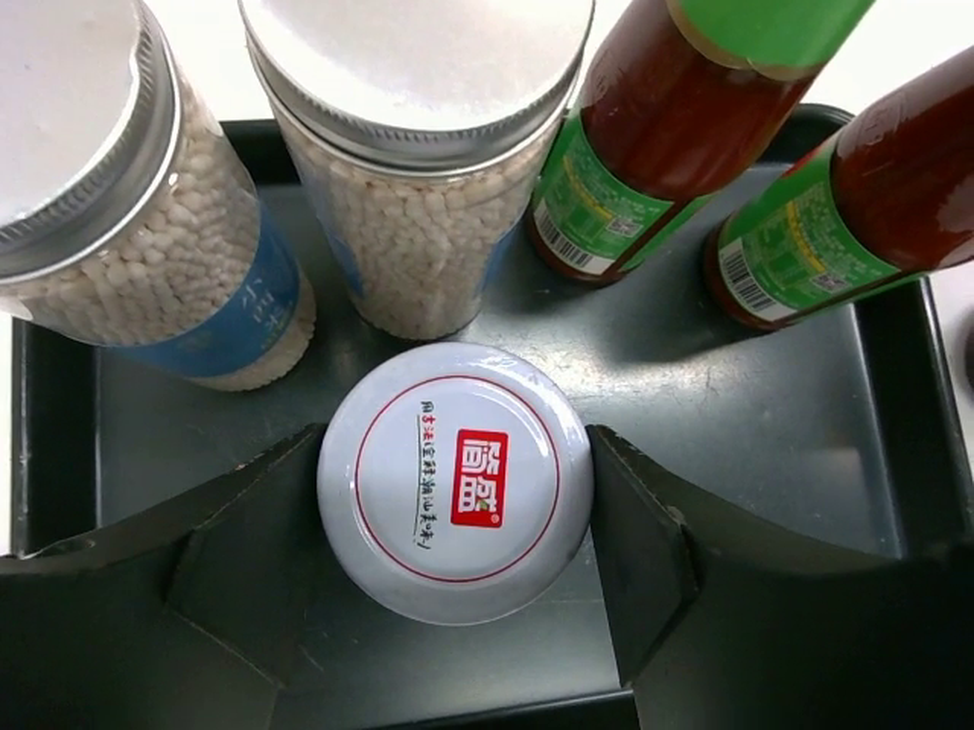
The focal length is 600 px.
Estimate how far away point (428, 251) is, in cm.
13.8
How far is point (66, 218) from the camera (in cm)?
8.4
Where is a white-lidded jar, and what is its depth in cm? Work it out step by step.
Pixel: (452, 479)
Opposite edges: (356, 582), (553, 385)
Apparent size = √((553 − 356)² + (582 − 385)²) = 279 px
Real size ≈ 5.8 cm
Depth = focal length × real size ÷ apparent size = 600 × 5.8 ÷ 279 = 12.5 cm
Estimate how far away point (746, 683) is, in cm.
6.3
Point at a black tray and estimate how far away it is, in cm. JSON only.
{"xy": [729, 412], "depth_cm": 24.5}
